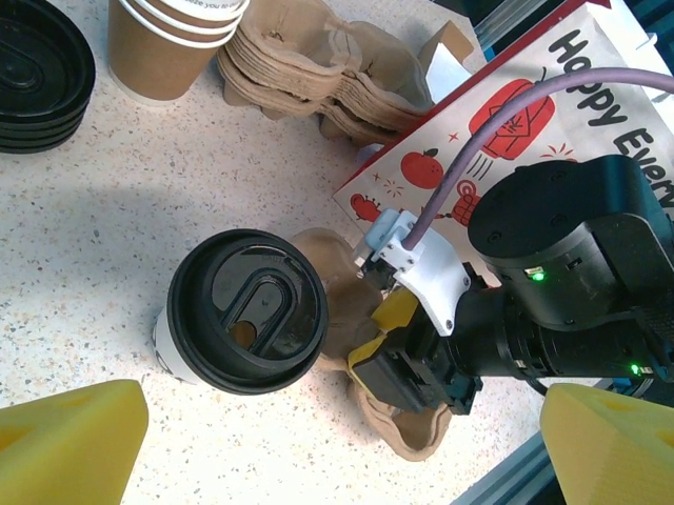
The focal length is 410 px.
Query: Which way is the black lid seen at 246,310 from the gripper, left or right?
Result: Left, judging by the image.
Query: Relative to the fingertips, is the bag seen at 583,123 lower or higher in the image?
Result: The bag seen at 583,123 is higher in the image.
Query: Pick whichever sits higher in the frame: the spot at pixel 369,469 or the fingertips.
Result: In the frame, the fingertips appear higher than the spot at pixel 369,469.
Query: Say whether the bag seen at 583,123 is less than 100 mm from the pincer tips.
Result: Nope
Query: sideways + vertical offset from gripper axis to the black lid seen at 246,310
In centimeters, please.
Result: It's 4.8 cm to the left and 4.7 cm down.
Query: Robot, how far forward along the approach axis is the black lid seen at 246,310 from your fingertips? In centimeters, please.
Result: Still 10.1 cm.
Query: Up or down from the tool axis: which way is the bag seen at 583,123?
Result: In the gripper frame, the vertical direction toward the bag seen at 583,123 is up.
